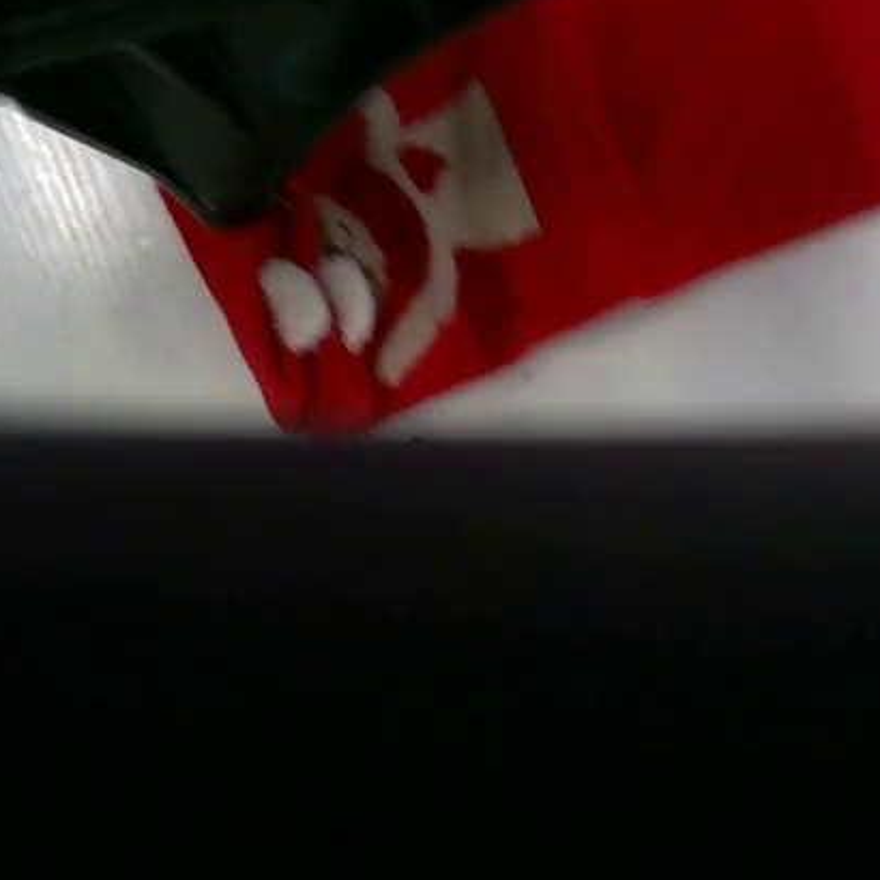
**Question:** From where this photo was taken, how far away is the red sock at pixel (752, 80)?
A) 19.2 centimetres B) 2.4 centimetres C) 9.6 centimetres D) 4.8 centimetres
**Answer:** A)

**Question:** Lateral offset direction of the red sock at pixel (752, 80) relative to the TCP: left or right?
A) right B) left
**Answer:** A)

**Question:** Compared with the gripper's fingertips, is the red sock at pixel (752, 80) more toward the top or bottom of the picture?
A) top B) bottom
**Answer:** A)

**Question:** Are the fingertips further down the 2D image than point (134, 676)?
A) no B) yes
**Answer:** A)

